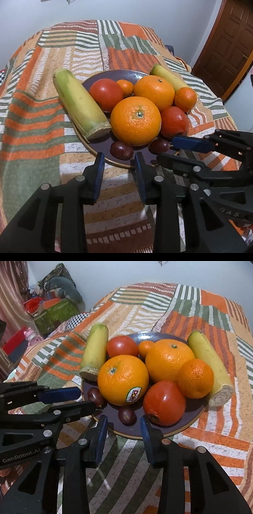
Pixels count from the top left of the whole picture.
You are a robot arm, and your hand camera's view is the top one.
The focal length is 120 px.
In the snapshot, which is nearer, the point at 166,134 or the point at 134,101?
the point at 134,101

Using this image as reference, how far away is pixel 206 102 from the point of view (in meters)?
0.27

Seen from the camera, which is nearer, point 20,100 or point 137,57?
point 20,100

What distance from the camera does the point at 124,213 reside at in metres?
0.11

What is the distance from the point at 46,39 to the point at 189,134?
44.9 centimetres

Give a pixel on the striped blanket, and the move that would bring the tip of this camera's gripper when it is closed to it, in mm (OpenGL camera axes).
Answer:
[28, 124], offset (-147, 36, -13)

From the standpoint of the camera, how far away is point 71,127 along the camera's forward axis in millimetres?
148

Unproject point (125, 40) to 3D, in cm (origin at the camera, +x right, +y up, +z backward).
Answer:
(0.0, 30.3, -34.3)

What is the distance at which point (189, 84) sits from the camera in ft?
0.97

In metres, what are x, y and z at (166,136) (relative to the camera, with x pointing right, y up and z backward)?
(0.057, -0.014, -0.164)

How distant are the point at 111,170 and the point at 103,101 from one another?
87 mm

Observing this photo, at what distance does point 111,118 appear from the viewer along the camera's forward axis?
0.14 metres

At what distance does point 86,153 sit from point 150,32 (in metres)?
0.62

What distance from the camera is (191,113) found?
0.724ft

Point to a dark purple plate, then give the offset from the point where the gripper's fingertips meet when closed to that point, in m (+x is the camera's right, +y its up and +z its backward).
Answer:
(102,145), offset (-0.022, 0.010, -0.012)

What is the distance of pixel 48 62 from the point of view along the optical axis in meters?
0.21

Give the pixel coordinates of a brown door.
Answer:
[231,44]

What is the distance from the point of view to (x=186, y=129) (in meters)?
0.15

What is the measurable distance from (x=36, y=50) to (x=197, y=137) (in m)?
0.42

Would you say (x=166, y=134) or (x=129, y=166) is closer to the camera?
(x=129, y=166)
